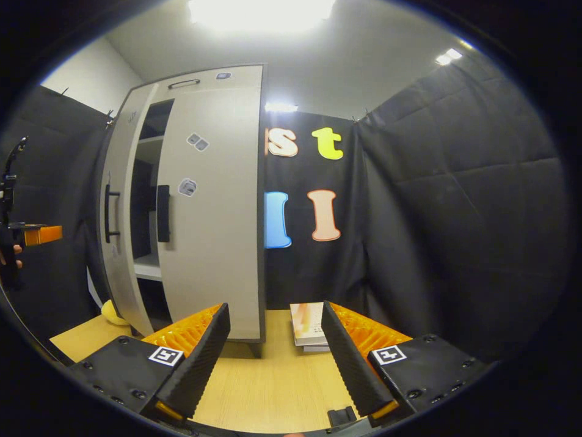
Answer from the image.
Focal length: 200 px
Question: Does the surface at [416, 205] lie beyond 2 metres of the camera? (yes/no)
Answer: no

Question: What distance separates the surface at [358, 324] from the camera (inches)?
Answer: 4.2 inches

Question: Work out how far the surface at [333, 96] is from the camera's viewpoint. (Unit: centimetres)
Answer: 148.0 centimetres

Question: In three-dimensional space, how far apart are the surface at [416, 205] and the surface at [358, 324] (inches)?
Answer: 34.7 inches

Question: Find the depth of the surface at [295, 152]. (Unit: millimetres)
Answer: 1130 millimetres

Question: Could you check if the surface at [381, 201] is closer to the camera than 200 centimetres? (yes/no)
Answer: yes

